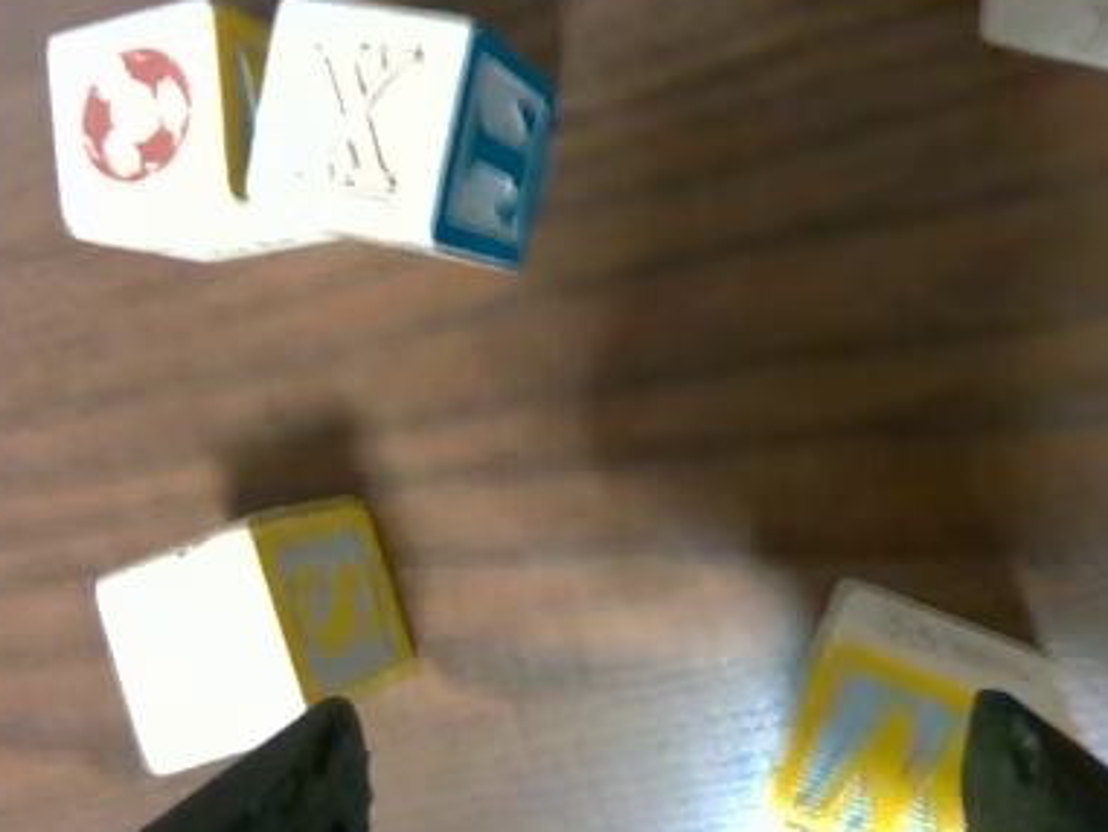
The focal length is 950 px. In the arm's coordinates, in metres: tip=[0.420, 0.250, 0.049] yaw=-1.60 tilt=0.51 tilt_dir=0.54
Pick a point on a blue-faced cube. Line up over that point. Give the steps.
Blue-faced cube: at (408, 112)
Going straight down, the gripper lands at: (745, 659)
Error right in the image ≈ -0.038 m
Error up in the image ≈ 0.076 m
Image right, in the arm's axes = (cos(yaw), sin(yaw)) = (cos(-1.60), sin(-1.60)) = (-0.029, -1.000)
Image up, in the arm's axes = (-sin(yaw), cos(yaw)) = (1.000, -0.029)
Move = error right × image right + error up × image up = -0.038 × (-0.029, -1.000) + 0.076 × (1.000, -0.029) = (0.077, 0.036) m
Target = tip + move = (0.420, 0.250) + (0.077, 0.036) = (0.497, 0.286) m
Distance to move = √(0.077² + 0.036²) = 0.085 m
Lined up to begin with (within 0.02 m)? 0.085 ≥ 0.02, so no
